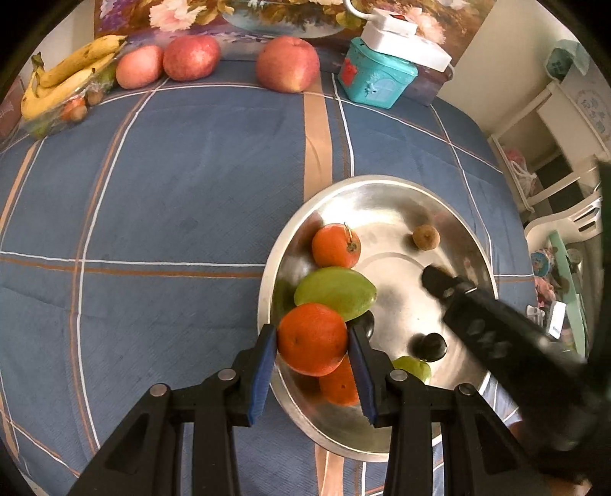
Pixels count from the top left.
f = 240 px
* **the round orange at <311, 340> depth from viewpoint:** 10.7cm
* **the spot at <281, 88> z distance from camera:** 20.6cm
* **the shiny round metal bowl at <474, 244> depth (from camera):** 19.3cm
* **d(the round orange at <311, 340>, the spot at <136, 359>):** 12.8cm
